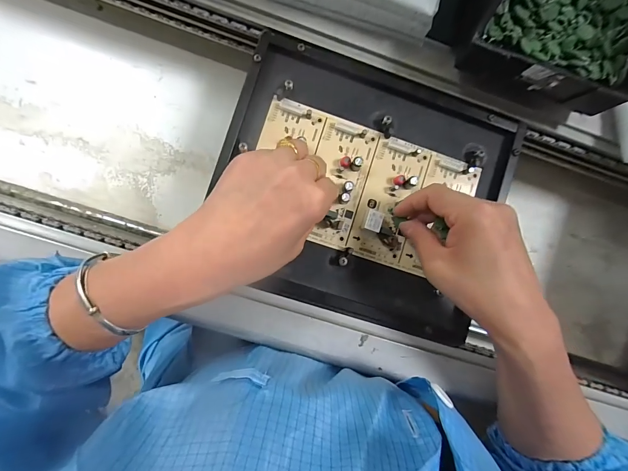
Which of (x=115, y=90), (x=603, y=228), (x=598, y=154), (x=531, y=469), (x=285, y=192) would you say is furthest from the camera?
(x=603, y=228)

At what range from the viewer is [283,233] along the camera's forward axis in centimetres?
21.2

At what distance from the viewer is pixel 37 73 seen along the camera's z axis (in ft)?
1.273

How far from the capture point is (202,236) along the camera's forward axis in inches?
7.85

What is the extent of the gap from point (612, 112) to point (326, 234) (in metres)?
0.329

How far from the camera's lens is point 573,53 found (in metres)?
0.275

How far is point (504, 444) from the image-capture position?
0.297 meters

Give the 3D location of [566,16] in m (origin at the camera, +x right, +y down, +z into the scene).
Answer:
(0.224, -0.195, 0.282)

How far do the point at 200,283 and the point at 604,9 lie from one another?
1.346 ft

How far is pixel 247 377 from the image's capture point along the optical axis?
0.206 meters

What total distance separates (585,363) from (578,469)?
244mm

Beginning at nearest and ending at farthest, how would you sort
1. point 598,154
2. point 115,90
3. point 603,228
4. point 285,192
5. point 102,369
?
point 285,192 → point 102,369 → point 598,154 → point 115,90 → point 603,228

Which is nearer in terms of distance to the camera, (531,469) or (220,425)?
(220,425)

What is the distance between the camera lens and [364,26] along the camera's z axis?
31.0 cm

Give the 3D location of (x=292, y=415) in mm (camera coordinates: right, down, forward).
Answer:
(-13, 107, 188)

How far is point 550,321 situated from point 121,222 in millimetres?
419

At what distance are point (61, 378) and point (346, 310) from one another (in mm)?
224

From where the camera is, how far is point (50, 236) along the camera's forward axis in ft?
0.922

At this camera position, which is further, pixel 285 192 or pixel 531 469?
pixel 531 469

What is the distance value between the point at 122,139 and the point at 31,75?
129 millimetres

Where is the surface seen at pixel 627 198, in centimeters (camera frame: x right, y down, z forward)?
(41.0, -4.9, 41.4)

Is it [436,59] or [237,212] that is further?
[436,59]

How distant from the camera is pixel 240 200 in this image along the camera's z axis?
203 millimetres
